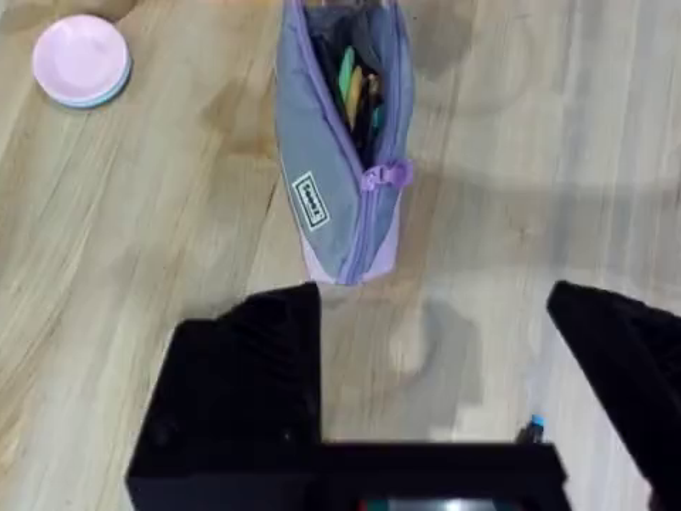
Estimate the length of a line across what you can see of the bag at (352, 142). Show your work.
Actual span ≈ 9.6 cm
Edges: (277, 142), (405, 142)
Span in pixels = 405 - 277 = 128 px
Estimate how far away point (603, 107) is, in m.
0.453
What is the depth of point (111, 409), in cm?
39.9
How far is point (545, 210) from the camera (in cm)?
43.5
